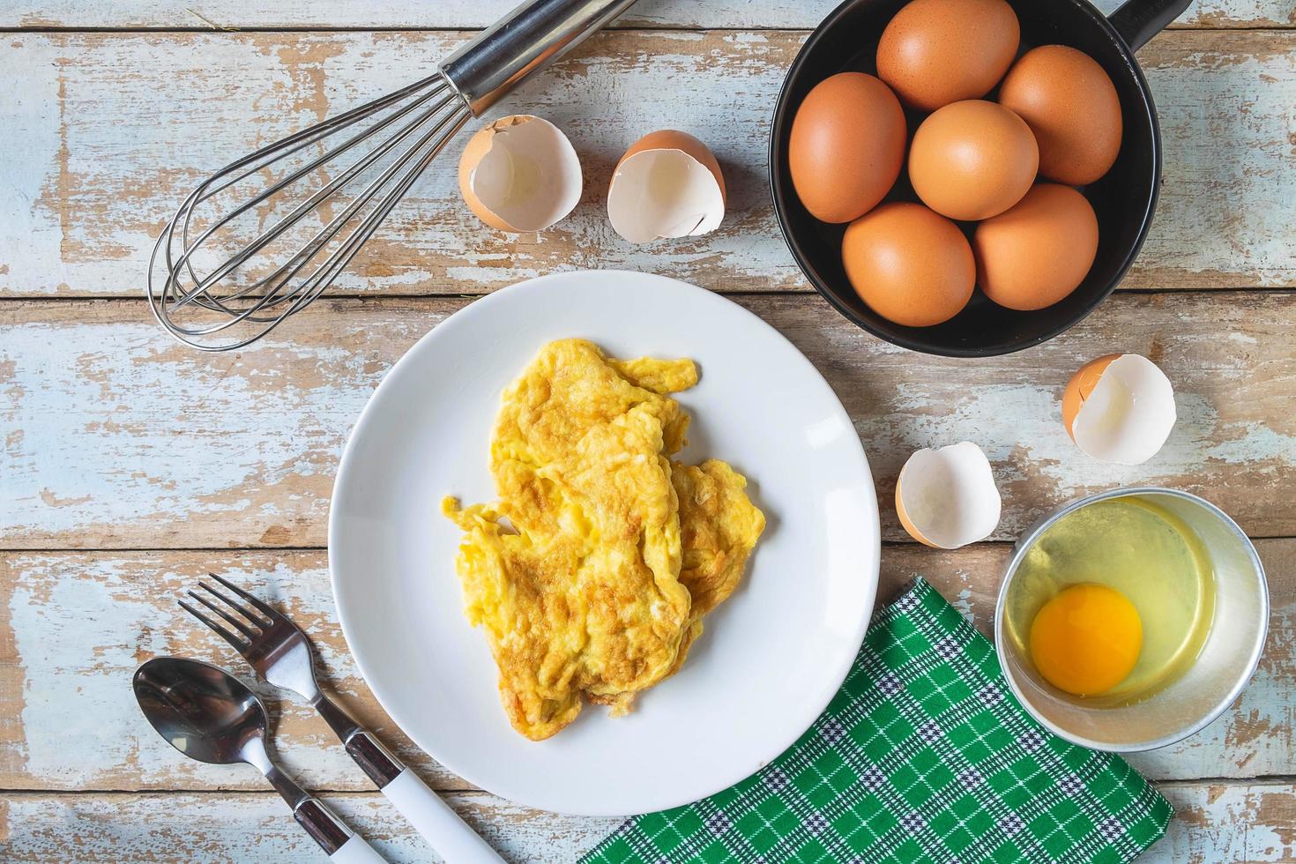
- Distance of the cooked omelette seen at x=595, y=534 from the lens?
[A] 0.427 m [B] 0.245 m
- A
- Guess how far the spoon bowl seen at x=201, y=710 is from the lens.
[A] 0.454 m [B] 0.980 m
- A
- Distance, the whisk wire seen at x=286, y=281 to the surface at x=814, y=548?
[A] 0.402 m [B] 0.131 m [C] 0.229 m [D] 0.704 m
- C
- What is the depth value of the stainless steel bowl seen at x=1196, y=681?
[A] 0.431 m [B] 1.901 m [C] 0.205 m [D] 0.905 m
- A
